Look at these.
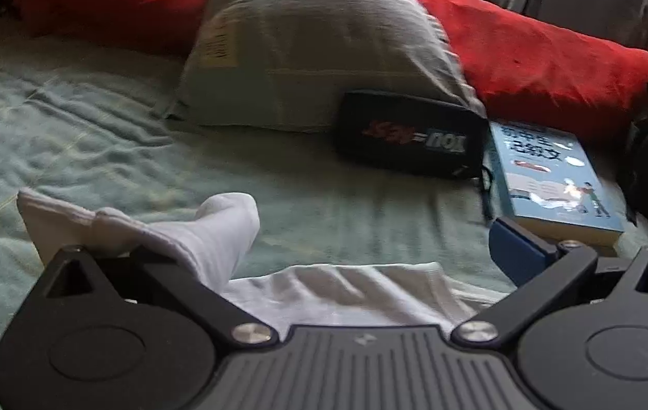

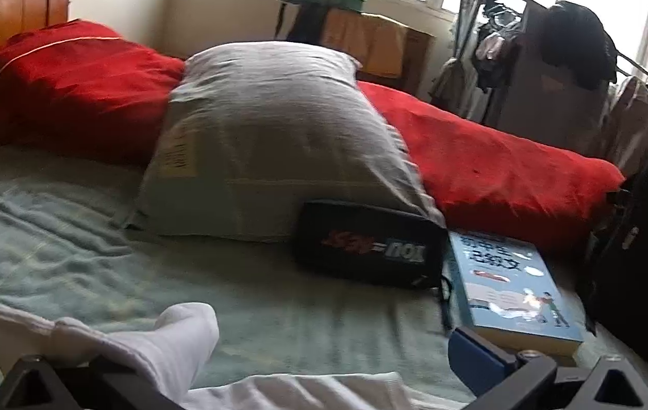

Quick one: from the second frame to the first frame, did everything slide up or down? Up
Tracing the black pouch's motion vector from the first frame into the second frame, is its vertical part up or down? Down
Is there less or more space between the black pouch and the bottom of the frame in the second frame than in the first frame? Less
